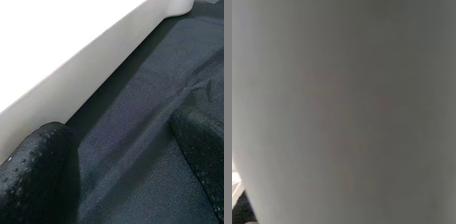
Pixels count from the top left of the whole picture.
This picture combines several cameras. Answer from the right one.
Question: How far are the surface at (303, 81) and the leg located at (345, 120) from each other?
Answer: Approx. 1.0cm.

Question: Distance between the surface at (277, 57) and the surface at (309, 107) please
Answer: Approx. 1.0cm.

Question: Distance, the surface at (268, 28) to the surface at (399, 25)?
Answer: Approx. 2.0cm.

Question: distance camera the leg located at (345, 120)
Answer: Approx. 4.6cm.

